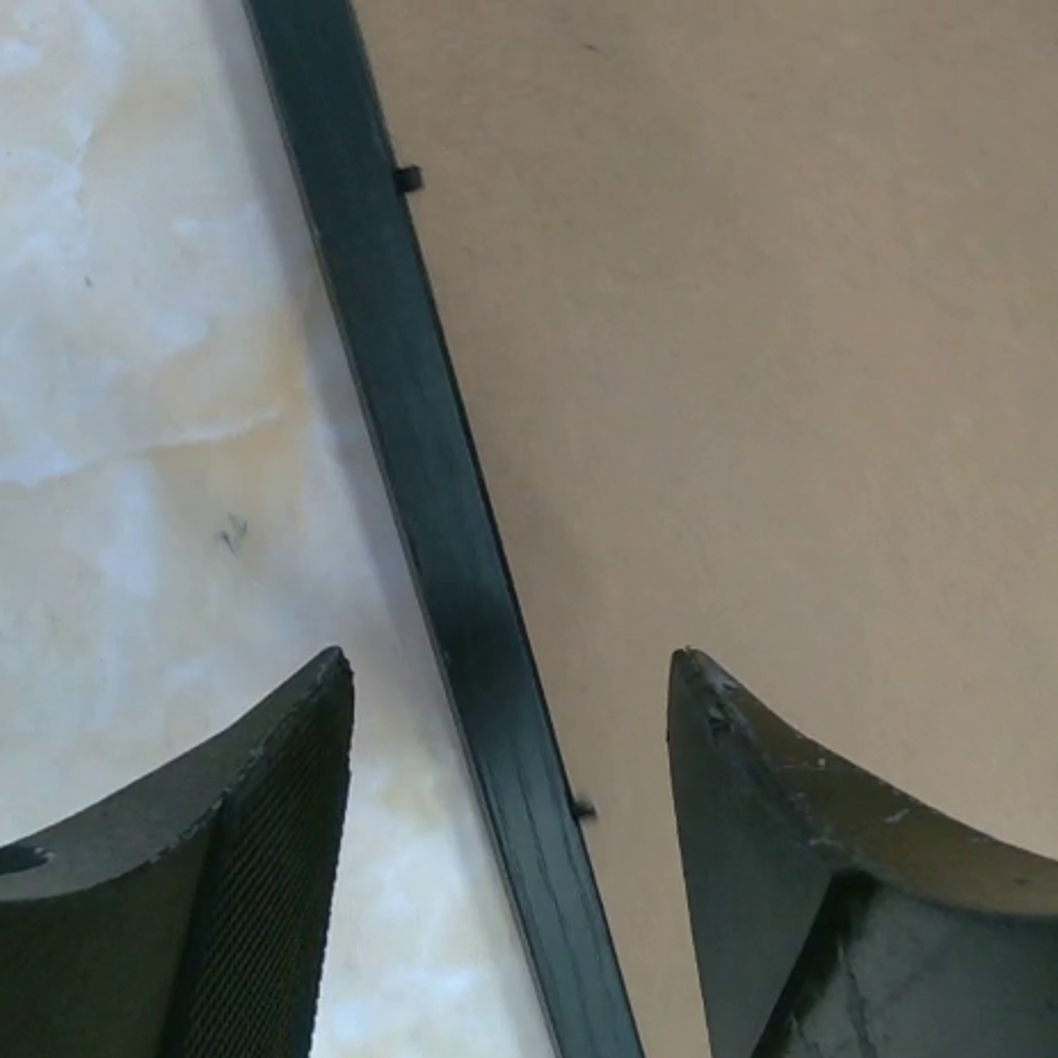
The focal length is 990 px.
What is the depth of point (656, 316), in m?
0.19
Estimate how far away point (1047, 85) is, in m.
0.21
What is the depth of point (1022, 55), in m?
0.20
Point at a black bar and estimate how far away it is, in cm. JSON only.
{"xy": [316, 78], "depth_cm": 16.7}
